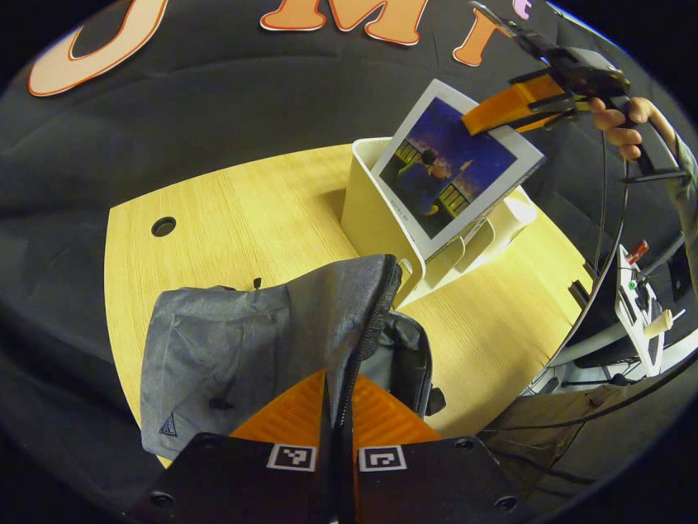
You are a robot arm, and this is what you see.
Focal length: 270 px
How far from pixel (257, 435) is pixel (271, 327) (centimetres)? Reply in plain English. The Euclidean distance from pixel (271, 327) to pixel (257, 435) measures 27.1 cm.
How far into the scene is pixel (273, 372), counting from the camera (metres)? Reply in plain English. The camera is separated from pixel (273, 372) by 0.297 m.
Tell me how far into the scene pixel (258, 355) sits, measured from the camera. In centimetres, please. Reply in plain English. In camera coordinates, pixel (258, 355) has a depth of 30.9 cm.
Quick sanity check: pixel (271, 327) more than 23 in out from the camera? No.
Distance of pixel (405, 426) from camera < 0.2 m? Yes.
